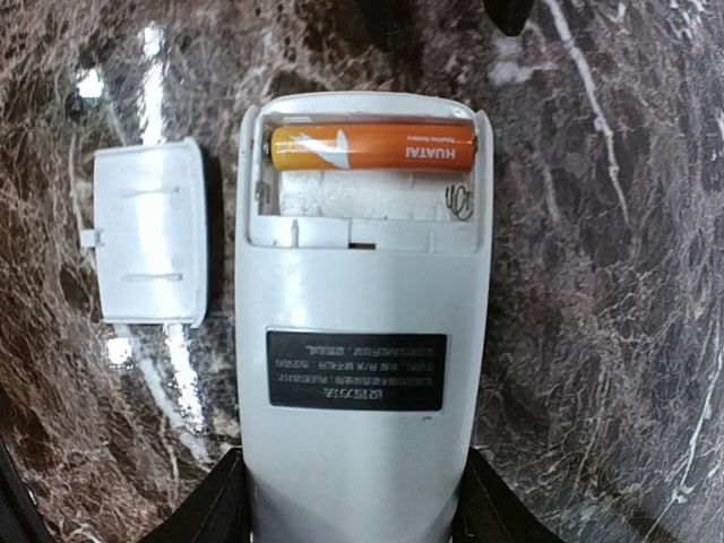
Estimate the distance from the camera to point (113, 108). Somewhere near 3.5 in.
In this picture, how far from the camera is point (253, 449)? Maybe 3.2 in.
How far does point (481, 457) lie from the point of view of this shot? That's 3.3 in.
